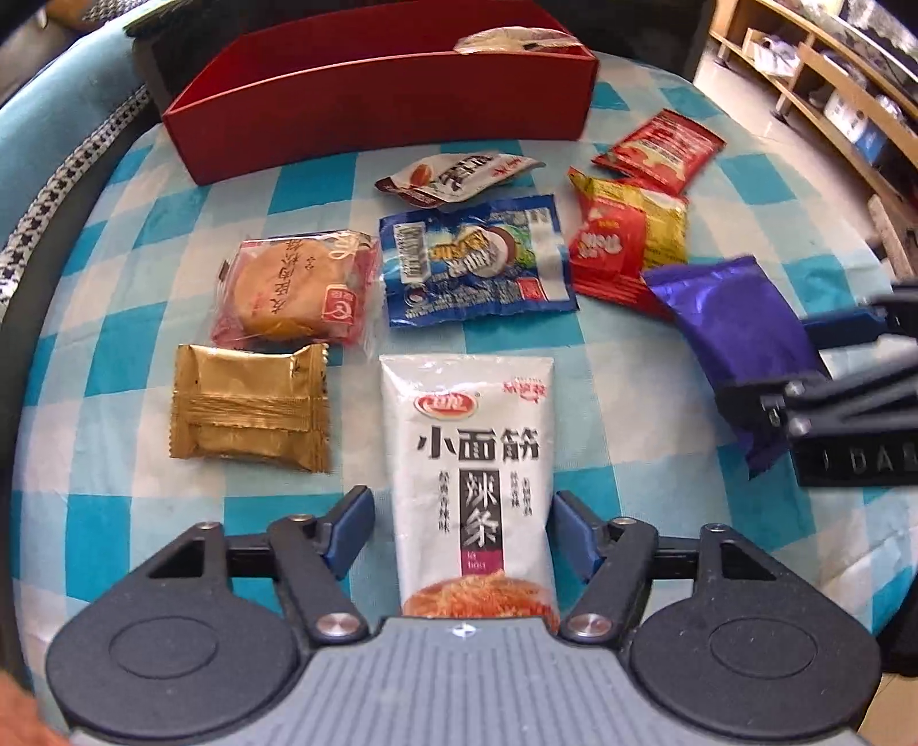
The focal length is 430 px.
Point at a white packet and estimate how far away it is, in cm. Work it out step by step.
Pixel: (470, 423)
Endpoints: (392, 494), (550, 490)
Size in pixels = √((550 − 392)² + (494 − 490)²) = 158 px
Actual size ≈ 5.2 cm
Depth = focal length × actual size / size in pixels = 430 × 5.2 / 158 = 14.2 cm
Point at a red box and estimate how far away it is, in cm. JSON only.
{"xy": [377, 76], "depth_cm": 19.7}
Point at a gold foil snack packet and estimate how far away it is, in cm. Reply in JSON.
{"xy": [237, 405], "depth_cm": 15.7}
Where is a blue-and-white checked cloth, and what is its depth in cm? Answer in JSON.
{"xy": [645, 446], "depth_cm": 17.1}
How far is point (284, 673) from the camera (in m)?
0.047
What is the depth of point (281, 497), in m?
0.159
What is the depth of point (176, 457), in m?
0.163
